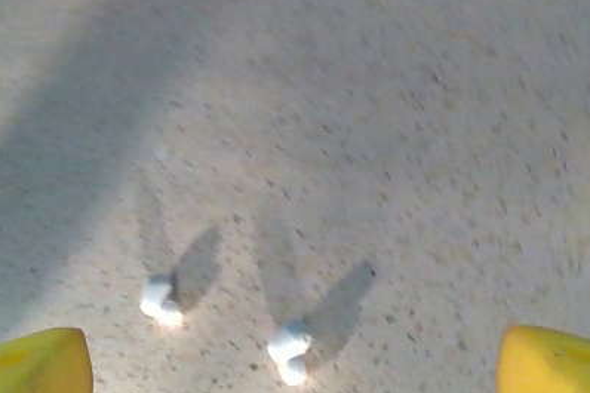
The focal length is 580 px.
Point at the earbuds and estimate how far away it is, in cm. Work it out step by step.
Location: (160, 300)
Edge pixels: (154, 277), (164, 324)
Size in pixels = sqrt((164 - 154)^2 + (324 - 277)^2) = 48 px
Real size ≈ 2.5 cm
Distance from the camera = focal length * real size / size in pixels = 580 * 2.5 / 48 = 30.2 cm
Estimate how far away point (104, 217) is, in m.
0.356
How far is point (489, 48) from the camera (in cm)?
27.0
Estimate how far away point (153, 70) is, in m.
0.379
